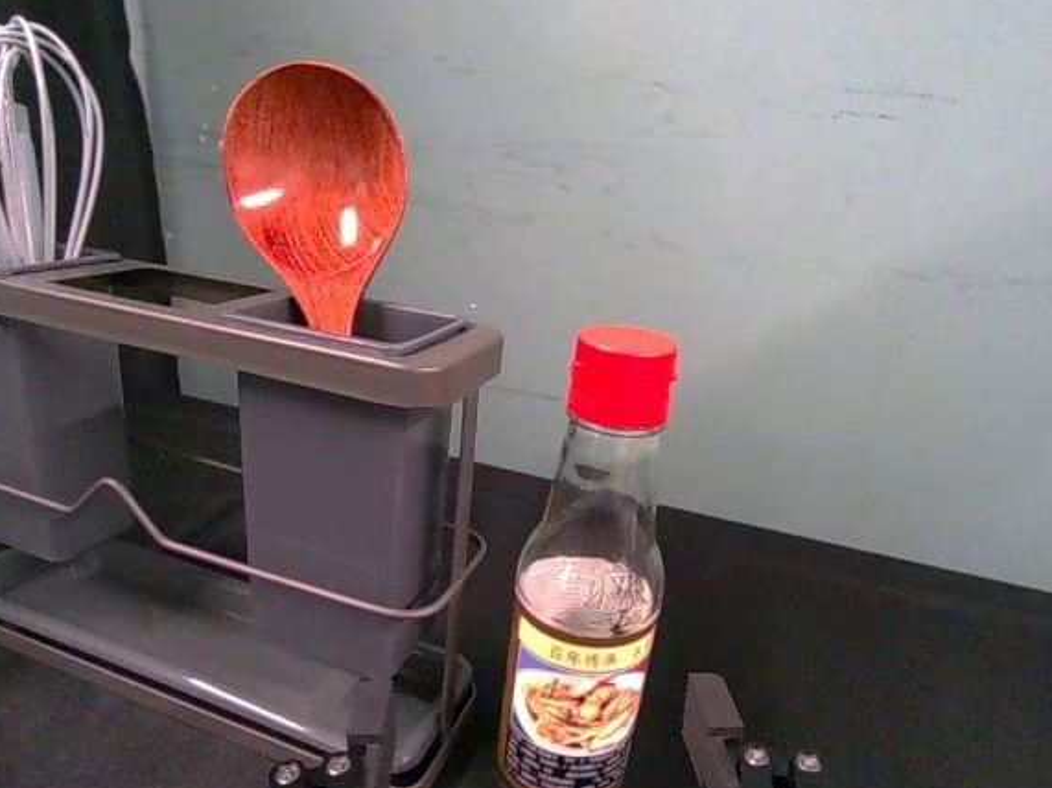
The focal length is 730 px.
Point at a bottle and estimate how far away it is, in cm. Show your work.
Position in the image: (592, 566)
Edges: (517, 567), (662, 584)
Apparent size = sqrt((662 - 517)**2 + (584 - 567)**2) = 146 px
True size ~ 4.5 cm
Distance = focal length * true size / apparent size = 730 * 4.5 / 146 = 22.5 cm
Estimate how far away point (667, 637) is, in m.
0.36
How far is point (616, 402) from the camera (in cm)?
19.8
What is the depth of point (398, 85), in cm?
74.8
